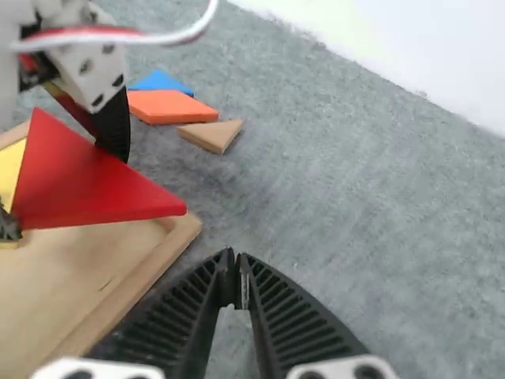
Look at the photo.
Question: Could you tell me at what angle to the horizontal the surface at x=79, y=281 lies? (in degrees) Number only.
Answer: 2

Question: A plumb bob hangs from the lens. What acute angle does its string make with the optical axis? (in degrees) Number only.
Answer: 40

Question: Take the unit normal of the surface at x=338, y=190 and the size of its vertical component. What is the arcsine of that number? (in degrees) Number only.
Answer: 90

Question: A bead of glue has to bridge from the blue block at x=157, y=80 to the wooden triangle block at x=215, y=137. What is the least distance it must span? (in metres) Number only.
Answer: 0.031

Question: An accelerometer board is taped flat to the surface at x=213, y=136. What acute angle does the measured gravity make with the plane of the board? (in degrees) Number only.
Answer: 87

